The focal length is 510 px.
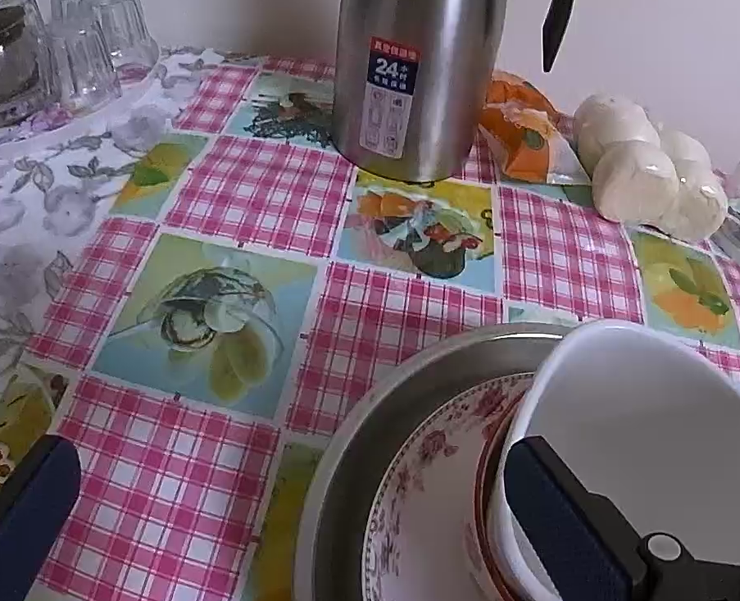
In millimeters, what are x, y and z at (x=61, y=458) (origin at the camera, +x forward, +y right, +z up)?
(89, -65, -35)

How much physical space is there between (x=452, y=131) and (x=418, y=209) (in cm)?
6.8

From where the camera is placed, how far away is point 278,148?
40.5cm

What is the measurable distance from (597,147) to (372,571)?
1.273ft

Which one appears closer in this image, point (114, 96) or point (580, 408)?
point (580, 408)

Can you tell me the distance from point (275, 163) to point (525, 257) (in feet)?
0.688

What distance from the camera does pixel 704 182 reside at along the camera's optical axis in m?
0.367

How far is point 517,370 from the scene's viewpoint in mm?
240

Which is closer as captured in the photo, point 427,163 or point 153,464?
point 153,464

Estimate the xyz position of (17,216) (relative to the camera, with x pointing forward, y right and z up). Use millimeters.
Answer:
(320, -273, 67)

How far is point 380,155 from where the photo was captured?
387mm

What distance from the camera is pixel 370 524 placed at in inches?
7.15

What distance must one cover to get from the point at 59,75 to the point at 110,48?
0.064 metres

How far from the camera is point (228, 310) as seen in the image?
299 mm

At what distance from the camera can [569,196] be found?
1.387 ft

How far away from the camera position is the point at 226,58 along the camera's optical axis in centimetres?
49.7

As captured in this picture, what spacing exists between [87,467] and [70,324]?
0.322ft

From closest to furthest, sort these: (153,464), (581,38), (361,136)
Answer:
(153,464)
(361,136)
(581,38)

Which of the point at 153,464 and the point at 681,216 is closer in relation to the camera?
the point at 153,464

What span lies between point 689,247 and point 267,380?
40.6cm

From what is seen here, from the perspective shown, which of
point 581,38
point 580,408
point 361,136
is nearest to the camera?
point 580,408

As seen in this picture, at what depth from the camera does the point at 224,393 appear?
0.266 meters

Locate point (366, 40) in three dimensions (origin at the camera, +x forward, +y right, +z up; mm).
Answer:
(321, 3, 182)
